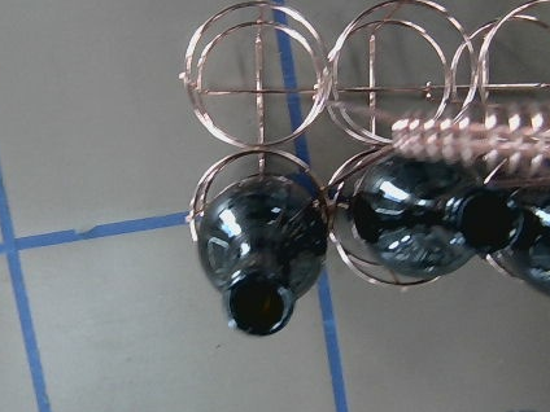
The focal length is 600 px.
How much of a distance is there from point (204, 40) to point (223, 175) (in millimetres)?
105

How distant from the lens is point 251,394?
495 mm

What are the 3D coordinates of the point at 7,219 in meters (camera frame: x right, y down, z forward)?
(-0.214, 0.011, 0.481)

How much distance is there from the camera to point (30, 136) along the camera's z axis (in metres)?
0.473

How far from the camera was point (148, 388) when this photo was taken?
0.495 m

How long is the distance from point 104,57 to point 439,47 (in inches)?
10.18

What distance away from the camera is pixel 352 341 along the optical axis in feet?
1.605

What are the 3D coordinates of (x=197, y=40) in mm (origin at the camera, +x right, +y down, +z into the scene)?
(-59, -127, 461)

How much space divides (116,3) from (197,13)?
0.063 meters

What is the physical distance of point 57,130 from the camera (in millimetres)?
472

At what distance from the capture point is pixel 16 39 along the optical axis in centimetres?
46.4

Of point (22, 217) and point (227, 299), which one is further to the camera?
point (22, 217)

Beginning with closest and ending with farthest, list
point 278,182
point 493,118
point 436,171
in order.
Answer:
point 493,118 → point 436,171 → point 278,182

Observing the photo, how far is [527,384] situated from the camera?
49.1 centimetres

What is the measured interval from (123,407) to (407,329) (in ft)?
0.796

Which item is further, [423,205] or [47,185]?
[47,185]

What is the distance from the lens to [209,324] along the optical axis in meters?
0.489

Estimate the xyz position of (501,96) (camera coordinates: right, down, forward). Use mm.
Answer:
(176, -85, 464)

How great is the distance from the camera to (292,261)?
286mm

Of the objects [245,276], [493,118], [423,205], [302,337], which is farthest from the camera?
[302,337]

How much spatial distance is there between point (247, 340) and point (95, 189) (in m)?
0.172

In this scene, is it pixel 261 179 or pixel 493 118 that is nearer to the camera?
pixel 493 118

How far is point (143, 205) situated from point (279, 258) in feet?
0.817
